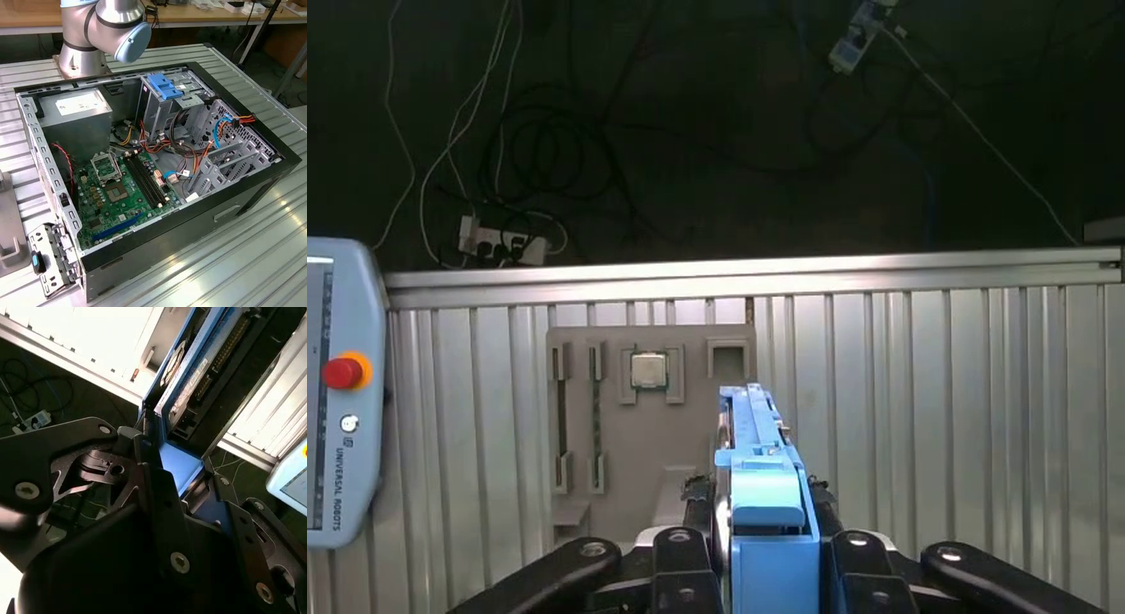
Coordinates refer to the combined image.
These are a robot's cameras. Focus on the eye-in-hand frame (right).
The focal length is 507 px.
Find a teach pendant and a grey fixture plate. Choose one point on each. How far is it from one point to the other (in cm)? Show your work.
Teach pendant: pixel (333, 410), depth: about 46.9 cm
Grey fixture plate: pixel (690, 434), depth: about 50.1 cm
Difference in the image plane: about 33.6 cm
Depth difference = 50.1 - 46.9 = 3.2 cm
Distance = sqrt(difference in the image plane^2 + depth difference^2) = sqrt(33.6^2 + 3.2^2) = 33.8 cm
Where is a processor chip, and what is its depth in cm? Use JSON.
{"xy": [646, 371], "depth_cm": 48.7}
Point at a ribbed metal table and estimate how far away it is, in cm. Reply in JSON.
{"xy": [921, 383], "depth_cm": 50.9}
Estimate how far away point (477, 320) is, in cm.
50.6
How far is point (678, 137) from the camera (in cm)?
131.3
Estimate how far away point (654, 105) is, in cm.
131.0
